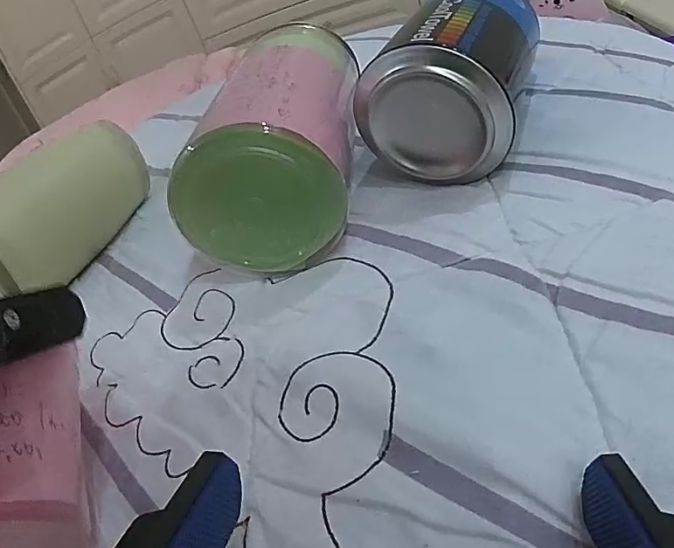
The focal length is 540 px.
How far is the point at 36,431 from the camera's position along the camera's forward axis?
0.131m

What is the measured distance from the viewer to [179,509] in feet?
0.293

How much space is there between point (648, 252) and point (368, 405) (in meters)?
0.099

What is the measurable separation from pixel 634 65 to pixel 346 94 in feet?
0.518

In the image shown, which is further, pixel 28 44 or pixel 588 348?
pixel 28 44

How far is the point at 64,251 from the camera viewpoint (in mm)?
259

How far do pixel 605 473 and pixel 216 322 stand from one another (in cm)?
14.7

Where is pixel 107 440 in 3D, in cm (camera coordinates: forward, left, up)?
(17.4, 8.3, -5.7)

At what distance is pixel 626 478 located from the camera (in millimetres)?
88

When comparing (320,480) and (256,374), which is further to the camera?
(256,374)

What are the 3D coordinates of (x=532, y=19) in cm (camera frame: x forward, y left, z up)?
(23.6, -9.3, 13.0)

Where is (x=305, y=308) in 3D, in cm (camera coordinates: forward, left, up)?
(18.7, 1.1, -1.2)

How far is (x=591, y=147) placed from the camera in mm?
200

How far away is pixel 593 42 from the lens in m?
0.279

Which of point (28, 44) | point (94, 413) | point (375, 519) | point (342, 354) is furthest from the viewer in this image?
point (28, 44)

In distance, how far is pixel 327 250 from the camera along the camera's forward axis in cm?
20.5

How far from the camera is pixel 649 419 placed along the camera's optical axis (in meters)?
0.109

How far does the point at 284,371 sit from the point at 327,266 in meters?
0.048

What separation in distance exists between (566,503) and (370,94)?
15.7cm

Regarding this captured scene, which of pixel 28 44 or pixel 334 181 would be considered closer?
pixel 334 181

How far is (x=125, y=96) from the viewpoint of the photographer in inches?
52.78

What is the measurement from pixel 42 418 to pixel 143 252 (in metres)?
0.143

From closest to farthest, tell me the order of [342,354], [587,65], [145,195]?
[342,354] → [587,65] → [145,195]
